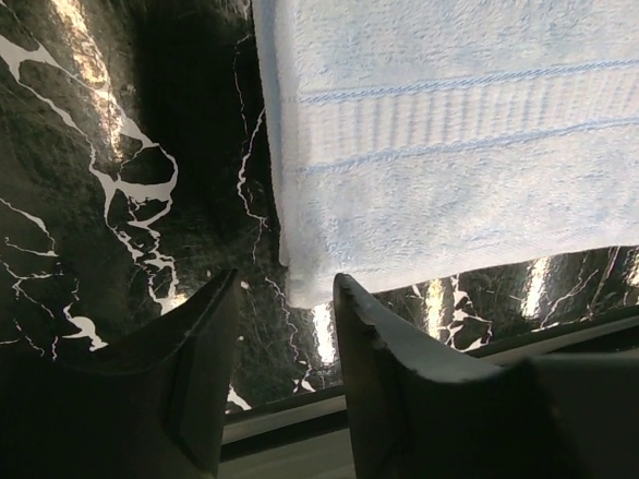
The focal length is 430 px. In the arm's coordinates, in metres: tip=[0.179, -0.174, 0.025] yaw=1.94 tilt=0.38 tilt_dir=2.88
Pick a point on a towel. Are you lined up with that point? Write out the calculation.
Towel: pixel (454, 103)
Spot straight below the gripper: (276, 256)
Offset right in the image ≈ 0.061 m
Offset up in the image ≈ 0.056 m
Image right, in the arm's axes = (cos(yaw), sin(yaw)) = (cos(1.94), sin(1.94)) = (-0.361, 0.933)
Image up, in the arm's axes = (-sin(yaw), cos(yaw)) = (-0.933, -0.361)
Move = offset right * image right + offset up * image up = 0.061 * (-0.361, 0.933) + 0.056 * (-0.933, -0.361) = (-0.074, 0.037) m
New position = tip + move = (0.179, -0.174) + (-0.074, 0.037) = (0.105, -0.137) m
Length of the move = sqrt((-0.074)^2 + 0.037^2) = 0.083 m
Lined up (within 0.02 m)? 0.083 >= 0.02, so no
